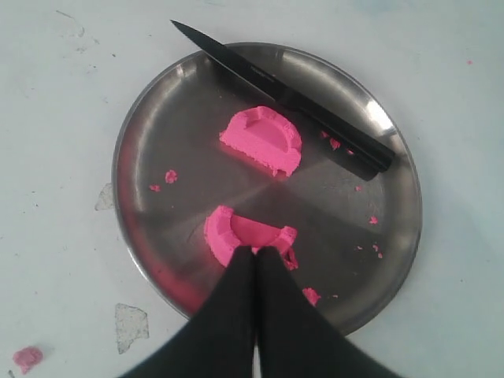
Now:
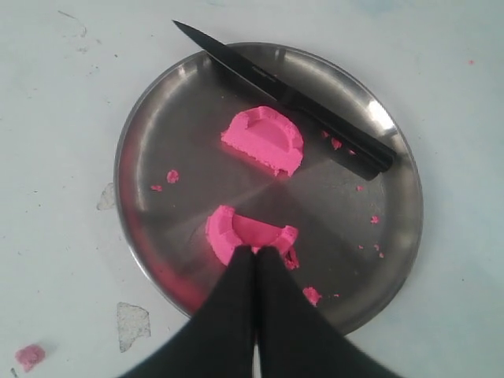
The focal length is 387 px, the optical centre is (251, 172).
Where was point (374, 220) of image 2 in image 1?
[373, 220]
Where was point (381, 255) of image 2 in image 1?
[380, 256]
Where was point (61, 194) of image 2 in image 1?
[59, 195]
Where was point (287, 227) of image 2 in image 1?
[285, 227]
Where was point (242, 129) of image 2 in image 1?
[240, 129]
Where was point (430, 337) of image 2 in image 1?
[429, 338]
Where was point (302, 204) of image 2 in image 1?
[300, 204]
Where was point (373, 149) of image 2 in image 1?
[372, 149]
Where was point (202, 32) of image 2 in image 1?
[201, 32]
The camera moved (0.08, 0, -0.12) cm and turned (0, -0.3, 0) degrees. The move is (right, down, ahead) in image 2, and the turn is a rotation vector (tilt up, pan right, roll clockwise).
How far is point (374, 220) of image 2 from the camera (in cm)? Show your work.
Match in image 1: (373, 220)
Lens distortion: small
With the camera's turn undone = (373, 220) rotated by (0, 0.3, 0) degrees = (375, 220)
Parallax in x = 375 - 374 = 1 px, too small to triangulate
Depth by eye ~ 34.9 cm
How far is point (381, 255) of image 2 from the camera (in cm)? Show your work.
Match in image 1: (380, 256)
Lens distortion: small
With the camera's turn undone = (380, 256) rotated by (0, 0.3, 0) degrees = (382, 256)
Parallax in x = 382 - 381 = 1 px, too small to triangulate
Depth by eye ~ 33.6 cm
